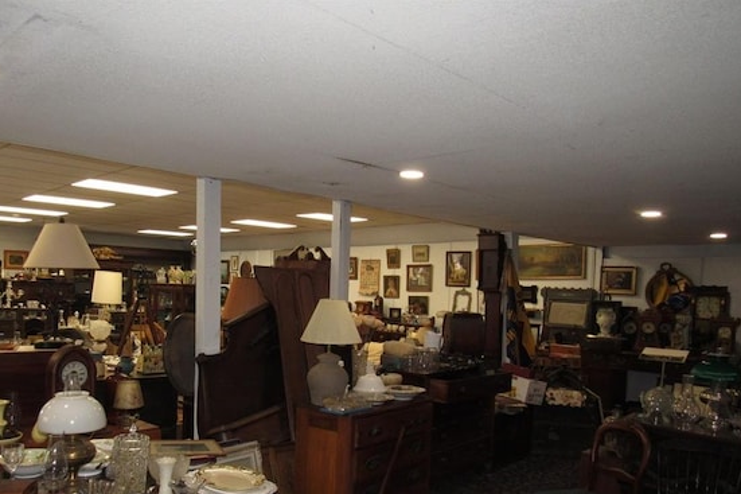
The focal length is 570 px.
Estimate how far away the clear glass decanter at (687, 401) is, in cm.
371.5
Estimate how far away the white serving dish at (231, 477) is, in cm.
238.1
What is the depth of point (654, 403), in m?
3.785
